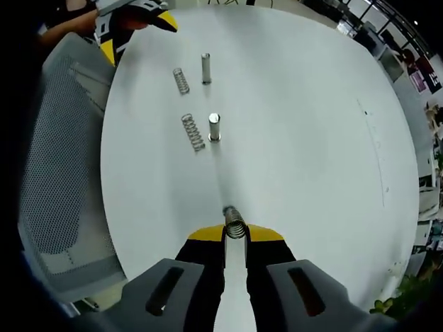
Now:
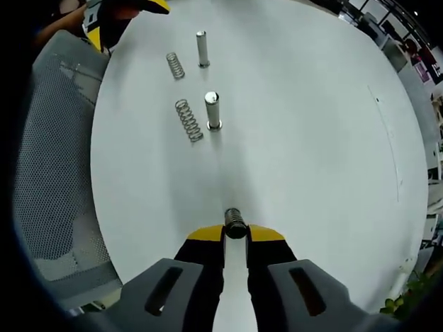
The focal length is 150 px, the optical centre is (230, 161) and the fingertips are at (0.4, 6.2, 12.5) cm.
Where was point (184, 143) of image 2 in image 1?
[188, 152]
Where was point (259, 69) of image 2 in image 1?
[255, 87]
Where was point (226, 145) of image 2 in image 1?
[225, 154]
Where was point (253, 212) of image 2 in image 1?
[249, 214]
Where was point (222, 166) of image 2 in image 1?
[220, 173]
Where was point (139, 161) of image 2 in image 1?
[148, 165]
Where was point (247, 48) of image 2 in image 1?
[246, 66]
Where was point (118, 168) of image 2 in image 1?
[127, 171]
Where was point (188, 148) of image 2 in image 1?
[192, 156]
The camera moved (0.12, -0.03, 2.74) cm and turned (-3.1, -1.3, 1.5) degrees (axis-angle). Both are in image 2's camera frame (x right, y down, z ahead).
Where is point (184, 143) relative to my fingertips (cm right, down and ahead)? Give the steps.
Match in image 1: (188, 152)
Lens distortion: small
Corrected for the turn = (188, 152) rotated by (3.1, 1.3, -1.5) degrees = (191, 145)
Parallax in x = 191 - 184 = 7 px, too small to triangulate
Depth by eye ≈ 15.8 cm
Right of the camera ≈ -5.0 cm
Down from the camera ≈ -2.0 cm
From the fingertips = (right, down, depth) - fingertips = (-5.0, -2.0, 15.8) - (0.4, 6.2, 12.5) = (-5.4, -8.2, 3.3) cm
Between the fingers? no
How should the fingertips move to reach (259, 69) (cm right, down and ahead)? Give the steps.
Match in image 1: (255, 87)
Lens distortion: too large to triangulate
Depth by eye ≈ 18.3 cm
Right of the camera ≈ 4.1 cm
Down from the camera ≈ -13.2 cm
From the fingertips = (right, down, depth) - fingertips = (4.1, -13.2, 18.3) - (0.4, 6.2, 12.5) = (3.7, -19.4, 5.8) cm
Between the fingers? no
